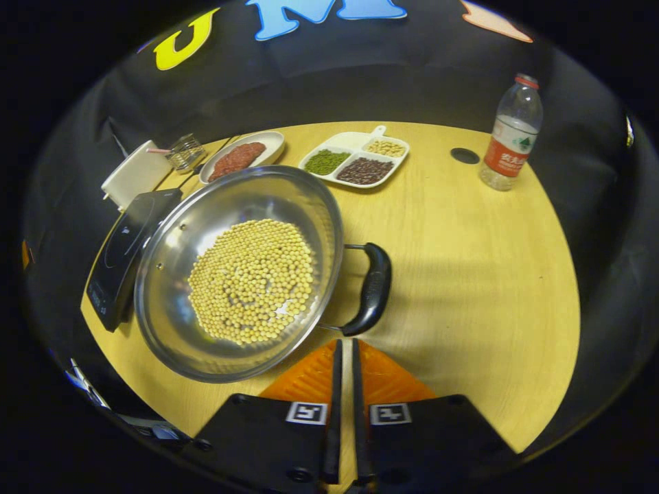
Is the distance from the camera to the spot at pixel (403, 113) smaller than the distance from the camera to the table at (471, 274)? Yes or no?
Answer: no
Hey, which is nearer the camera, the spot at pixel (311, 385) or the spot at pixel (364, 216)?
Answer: the spot at pixel (311, 385)
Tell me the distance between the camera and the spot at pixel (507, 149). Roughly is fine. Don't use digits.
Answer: nineteen centimetres
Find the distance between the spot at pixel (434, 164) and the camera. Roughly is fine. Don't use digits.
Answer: thirty-one centimetres
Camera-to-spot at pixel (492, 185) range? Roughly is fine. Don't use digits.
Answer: twenty-five centimetres
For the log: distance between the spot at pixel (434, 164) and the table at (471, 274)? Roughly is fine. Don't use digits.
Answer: twenty-two centimetres
